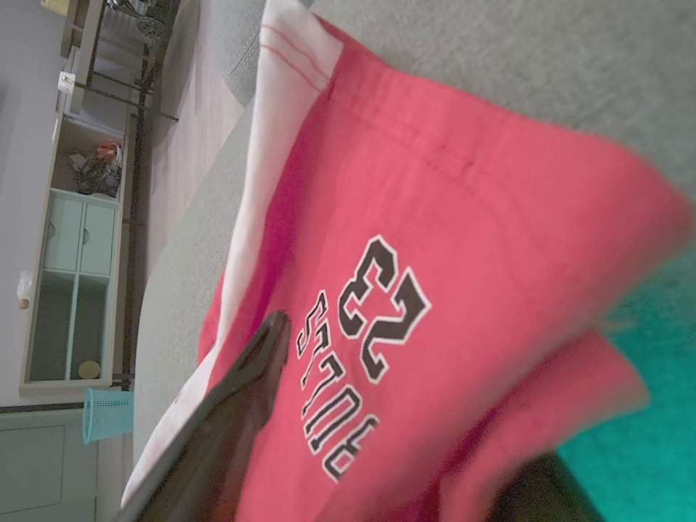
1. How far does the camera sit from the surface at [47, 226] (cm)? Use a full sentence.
The distance from the camera to the surface at [47, 226] is 170.9 cm.
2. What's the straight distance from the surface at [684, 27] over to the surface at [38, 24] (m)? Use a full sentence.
The surface at [38, 24] lies at a distance from the surface at [684, 27] of about 3.271 m.
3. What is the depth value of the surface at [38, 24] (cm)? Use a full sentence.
The distance between the lens and the surface at [38, 24] is 218.8 cm.
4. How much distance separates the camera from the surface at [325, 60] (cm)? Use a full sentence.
The distance from the camera to the surface at [325, 60] is 12.1 cm.
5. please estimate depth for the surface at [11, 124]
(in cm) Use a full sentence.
The distance between the lens and the surface at [11, 124] is 197.8 cm.
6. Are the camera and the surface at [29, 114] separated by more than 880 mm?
Yes
